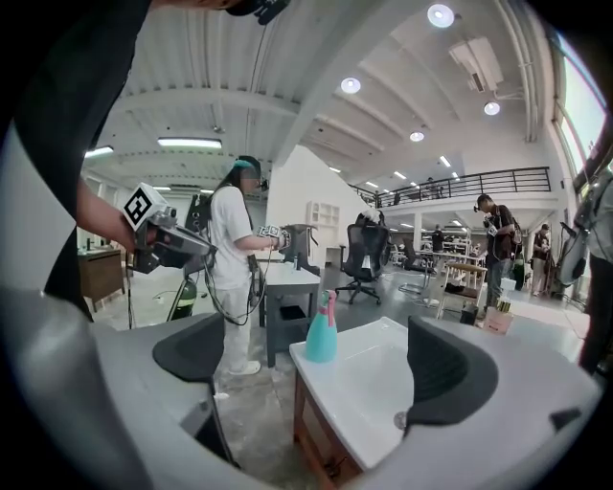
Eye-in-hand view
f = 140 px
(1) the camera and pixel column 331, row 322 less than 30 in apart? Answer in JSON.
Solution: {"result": true}
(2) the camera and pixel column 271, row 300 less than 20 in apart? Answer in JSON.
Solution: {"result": false}
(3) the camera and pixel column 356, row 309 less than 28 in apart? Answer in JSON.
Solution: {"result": false}
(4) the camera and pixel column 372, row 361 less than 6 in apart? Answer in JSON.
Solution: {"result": false}
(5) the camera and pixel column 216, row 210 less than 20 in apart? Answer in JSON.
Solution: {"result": false}
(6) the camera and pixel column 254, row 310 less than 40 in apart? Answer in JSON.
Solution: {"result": false}
